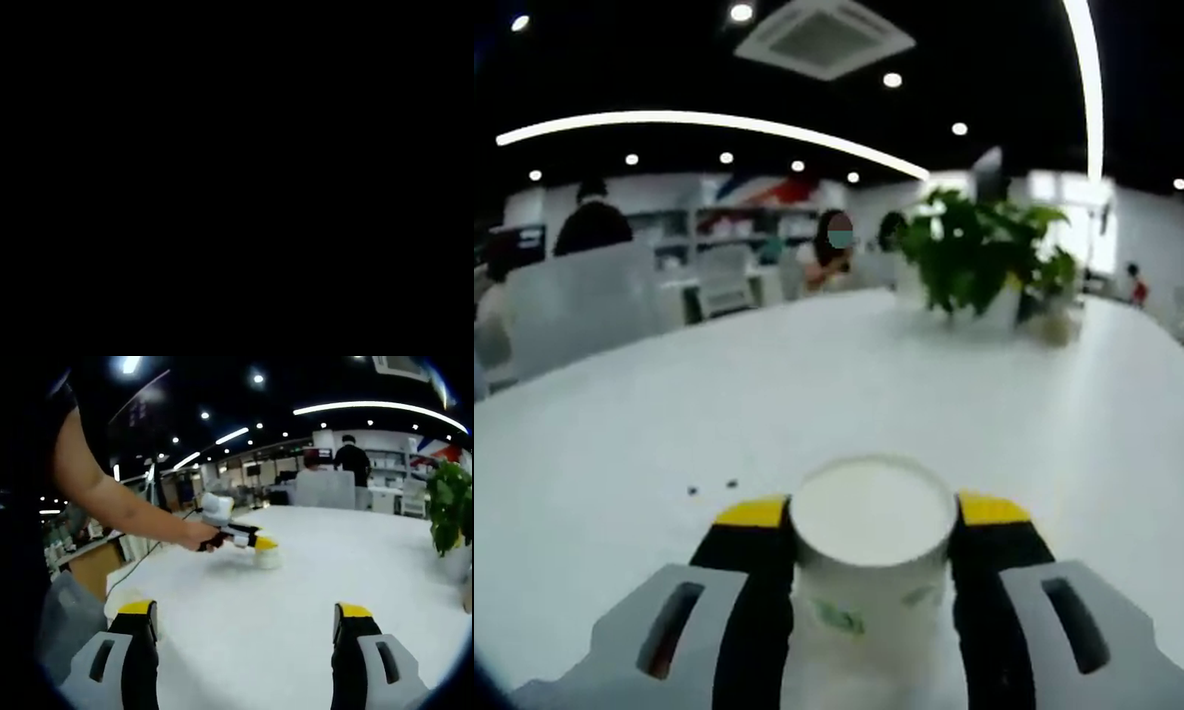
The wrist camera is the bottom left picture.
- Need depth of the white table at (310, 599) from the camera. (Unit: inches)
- approx. 10 inches
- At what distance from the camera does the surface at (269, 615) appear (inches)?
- approx. 10 inches
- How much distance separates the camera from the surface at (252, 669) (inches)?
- approx. 6 inches
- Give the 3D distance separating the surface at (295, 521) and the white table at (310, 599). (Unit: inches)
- approx. 21 inches
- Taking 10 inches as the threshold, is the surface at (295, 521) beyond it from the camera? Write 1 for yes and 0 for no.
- 1
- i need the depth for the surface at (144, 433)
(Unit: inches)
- approx. 20 inches
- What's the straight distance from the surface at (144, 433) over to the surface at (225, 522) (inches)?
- approx. 24 inches
